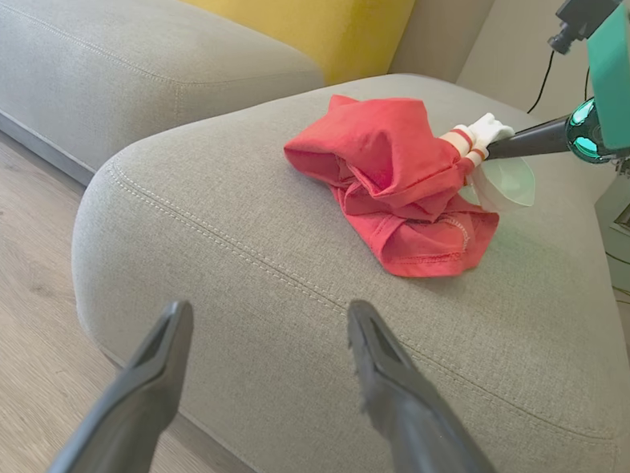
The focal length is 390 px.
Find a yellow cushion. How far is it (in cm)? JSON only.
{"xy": [337, 23], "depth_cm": 93.1}
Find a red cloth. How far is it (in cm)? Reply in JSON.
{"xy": [391, 170], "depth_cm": 28.7}
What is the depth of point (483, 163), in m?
0.309
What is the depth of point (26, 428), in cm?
48.4
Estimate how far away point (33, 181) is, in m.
0.885
